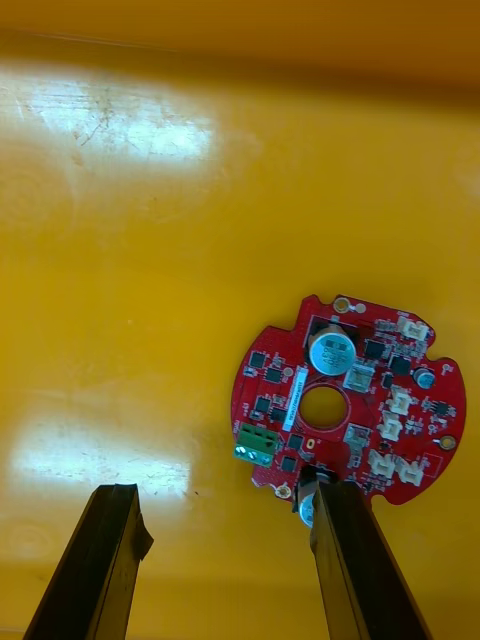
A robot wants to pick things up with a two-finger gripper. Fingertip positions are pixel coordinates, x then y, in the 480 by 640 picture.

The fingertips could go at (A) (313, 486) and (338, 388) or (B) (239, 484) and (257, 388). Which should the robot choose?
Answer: B

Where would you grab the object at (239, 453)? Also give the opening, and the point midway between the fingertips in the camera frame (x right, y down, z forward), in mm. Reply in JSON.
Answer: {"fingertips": [[244, 471], [266, 406]], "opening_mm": 31, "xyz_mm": [10, 53, 160]}

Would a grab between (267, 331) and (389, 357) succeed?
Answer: Yes

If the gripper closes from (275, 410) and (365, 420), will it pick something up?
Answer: No

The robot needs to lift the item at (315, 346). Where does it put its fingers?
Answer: [[279, 358], [378, 326]]

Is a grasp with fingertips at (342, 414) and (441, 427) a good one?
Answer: Yes

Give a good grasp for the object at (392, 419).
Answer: [[356, 400], [429, 421]]

